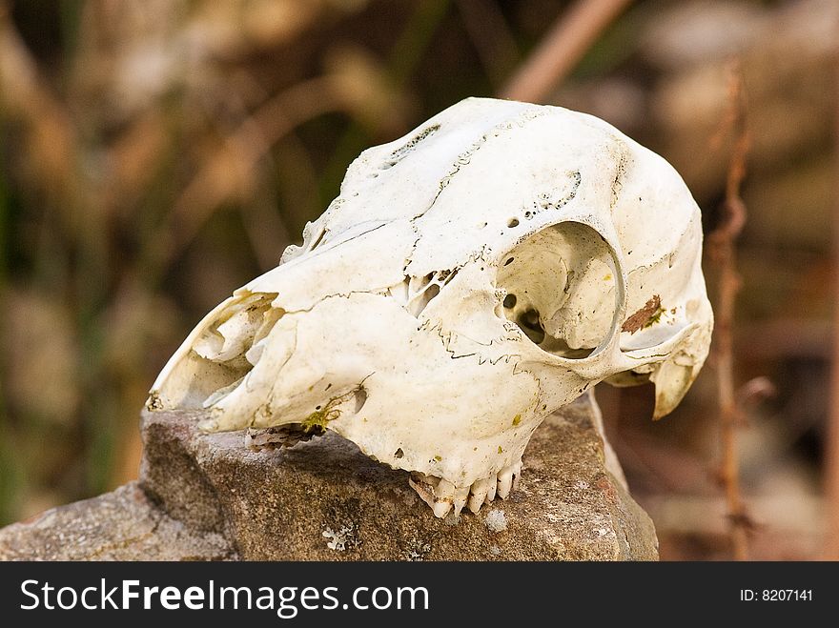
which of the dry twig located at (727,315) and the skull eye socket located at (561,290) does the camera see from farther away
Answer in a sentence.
As for the dry twig located at (727,315) and the skull eye socket located at (561,290), the farther away is the dry twig.
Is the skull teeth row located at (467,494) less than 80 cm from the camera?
yep
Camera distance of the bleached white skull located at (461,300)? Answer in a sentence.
The depth of the bleached white skull located at (461,300) is 39.4 cm.
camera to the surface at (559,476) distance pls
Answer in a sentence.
In camera coordinates, the surface at (559,476) has a depth of 45.2 cm.
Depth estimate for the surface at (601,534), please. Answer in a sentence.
Relative to the camera, the surface at (601,534) sits at a depth of 42.3 cm.
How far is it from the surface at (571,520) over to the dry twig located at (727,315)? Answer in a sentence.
The 3D distance between the surface at (571,520) and the dry twig located at (727,315) comes to 14.2 cm.
